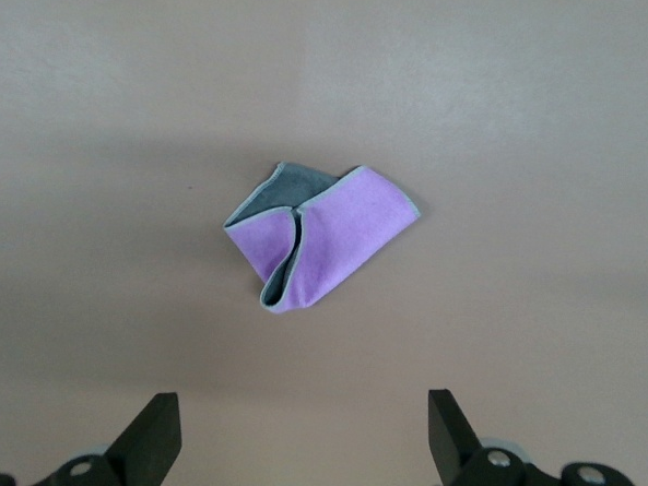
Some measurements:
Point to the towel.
(337, 238)
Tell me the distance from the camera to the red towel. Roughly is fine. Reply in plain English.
I can't spot any red towel.
